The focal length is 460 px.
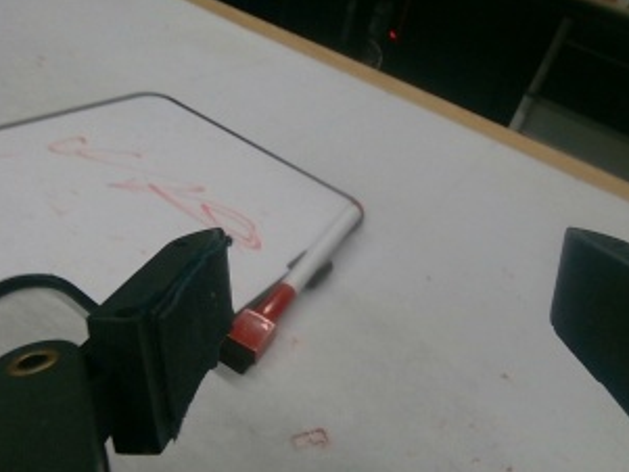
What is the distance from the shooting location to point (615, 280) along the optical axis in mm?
77

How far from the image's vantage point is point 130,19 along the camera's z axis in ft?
1.584

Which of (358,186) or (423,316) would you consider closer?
(423,316)

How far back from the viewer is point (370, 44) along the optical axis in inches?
74.38

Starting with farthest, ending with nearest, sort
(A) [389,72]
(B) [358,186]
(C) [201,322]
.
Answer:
(A) [389,72] → (B) [358,186] → (C) [201,322]

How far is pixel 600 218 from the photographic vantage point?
1.127ft

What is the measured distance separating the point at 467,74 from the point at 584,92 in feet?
1.419

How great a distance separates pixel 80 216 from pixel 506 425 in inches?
9.00

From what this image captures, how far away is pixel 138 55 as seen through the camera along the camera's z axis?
0.422m

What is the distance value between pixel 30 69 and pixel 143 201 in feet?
0.628

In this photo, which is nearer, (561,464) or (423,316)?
(561,464)

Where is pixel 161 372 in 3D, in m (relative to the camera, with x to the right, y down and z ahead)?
(-0.023, 0.021, 0.071)

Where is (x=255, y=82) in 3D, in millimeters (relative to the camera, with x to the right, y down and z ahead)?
(-52, -140, 422)

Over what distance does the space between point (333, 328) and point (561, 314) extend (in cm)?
13.4

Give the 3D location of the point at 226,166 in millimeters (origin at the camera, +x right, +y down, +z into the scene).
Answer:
(-56, -45, 301)

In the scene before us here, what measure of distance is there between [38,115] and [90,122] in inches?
1.30

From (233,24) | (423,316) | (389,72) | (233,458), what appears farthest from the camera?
(389,72)

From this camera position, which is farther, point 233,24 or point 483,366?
point 233,24

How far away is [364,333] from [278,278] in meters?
0.050

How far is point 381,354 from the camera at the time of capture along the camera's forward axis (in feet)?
0.686

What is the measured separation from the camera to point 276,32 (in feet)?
1.969

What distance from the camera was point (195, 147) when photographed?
1.025ft

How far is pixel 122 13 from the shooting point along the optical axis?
492mm
